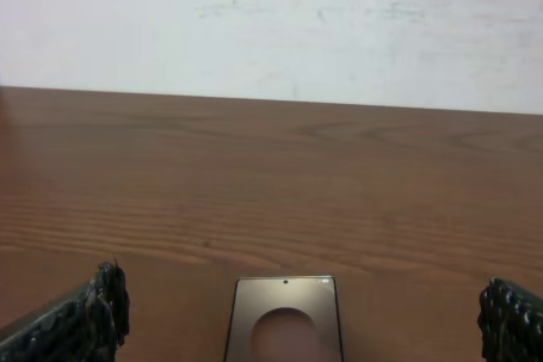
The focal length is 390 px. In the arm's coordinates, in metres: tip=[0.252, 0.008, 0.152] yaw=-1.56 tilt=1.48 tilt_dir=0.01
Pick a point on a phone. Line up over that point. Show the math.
Phone: at (283, 336)
Where the gripper would land: below the picture
Offset right in the picture ~ -0.013 m
Offset up in the picture ~ 0.104 m
Picture right, in the arm's axes = (cos(yaw), sin(yaw)) = (cos(-1.56), sin(-1.56)) = (0.011, -1.000)
Picture up, in the arm's axes = (-sin(yaw), cos(yaw)) = (1.000, 0.011)
Move = offset right * picture right + offset up * picture up = -0.013 * (0.011, -1.000) + 0.104 * (1.000, 0.011) = (0.104, 0.014) m
Goal = tip + move = (0.252, 0.008) + (0.104, 0.014) = (0.356, 0.022) m
Length of the move = sqrt(0.104**2 + 0.014**2) = 0.105 m
Lined up before moving (within 0.02 m)? 0.105 >= 0.02, so no
